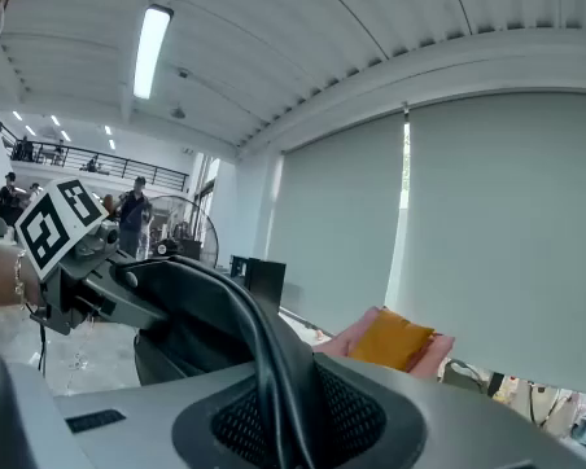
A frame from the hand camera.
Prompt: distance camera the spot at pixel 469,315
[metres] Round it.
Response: 0.9 metres

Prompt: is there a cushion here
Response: Yes

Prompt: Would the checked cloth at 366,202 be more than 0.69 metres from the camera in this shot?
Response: Not in frame

